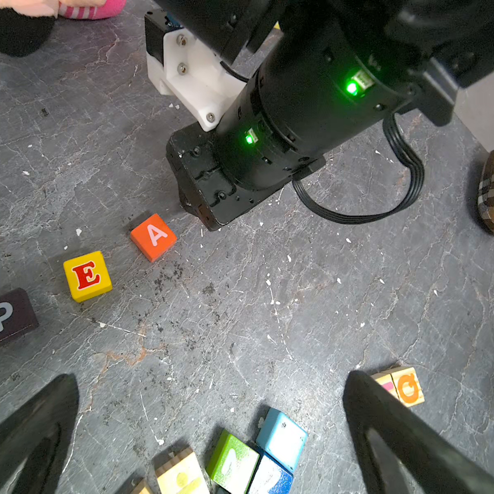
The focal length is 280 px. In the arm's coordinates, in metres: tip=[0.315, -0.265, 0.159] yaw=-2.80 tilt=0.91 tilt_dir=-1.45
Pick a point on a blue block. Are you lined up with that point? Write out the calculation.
Blue block: at (282, 438)
Spot straight below the gripper: (164, 376)
Offset right in the image ≈ 0.092 m
Offset up in the image ≈ -0.041 m
Image right, in the arm's axes = (cos(yaw), sin(yaw)) = (cos(-2.80), sin(-2.80)) = (-0.942, -0.335)
Image up, in the arm's axes = (-sin(yaw), cos(yaw)) = (0.335, -0.942)
Move = offset right * image right + offset up * image up = 0.092 * (-0.942, -0.335) + (-0.041) * (0.335, -0.942) = (-0.100, 0.008) m
Goal = tip + move = (0.315, -0.265) + (-0.100, 0.008) = (0.215, -0.257) m
Length of the move = sqrt((-0.100)^2 + 0.008^2) = 0.100 m
Lined up (within 0.02 m)? 0.100 >= 0.02, so no
